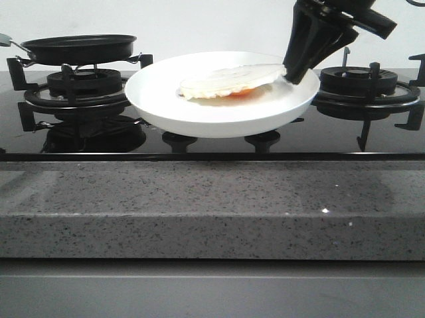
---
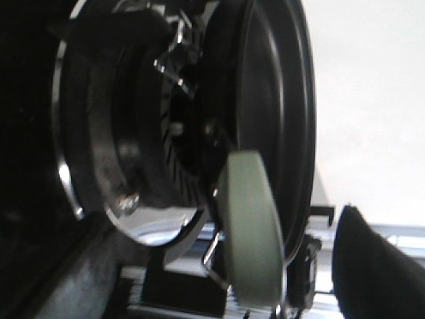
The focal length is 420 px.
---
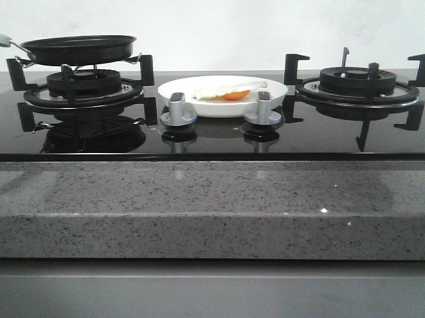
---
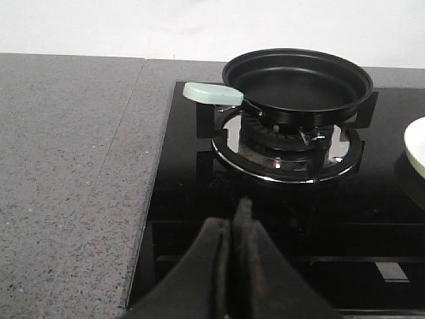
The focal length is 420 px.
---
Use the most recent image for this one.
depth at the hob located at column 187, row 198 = 42 cm
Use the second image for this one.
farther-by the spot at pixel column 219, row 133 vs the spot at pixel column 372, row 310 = 8 cm
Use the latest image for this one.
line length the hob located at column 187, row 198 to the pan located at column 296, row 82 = 21 cm
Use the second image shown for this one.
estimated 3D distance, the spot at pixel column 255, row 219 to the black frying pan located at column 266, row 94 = 20 cm
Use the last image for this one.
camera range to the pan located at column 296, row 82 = 52 cm
